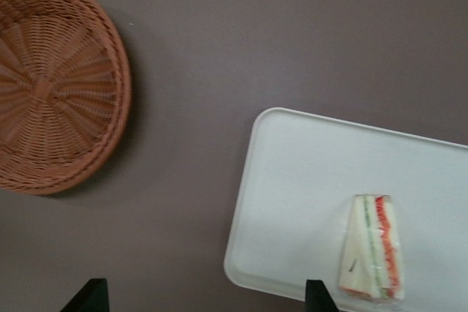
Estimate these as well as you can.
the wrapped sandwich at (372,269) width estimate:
7.4 cm
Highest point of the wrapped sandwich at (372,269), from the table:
10.0 cm
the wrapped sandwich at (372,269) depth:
40.6 cm
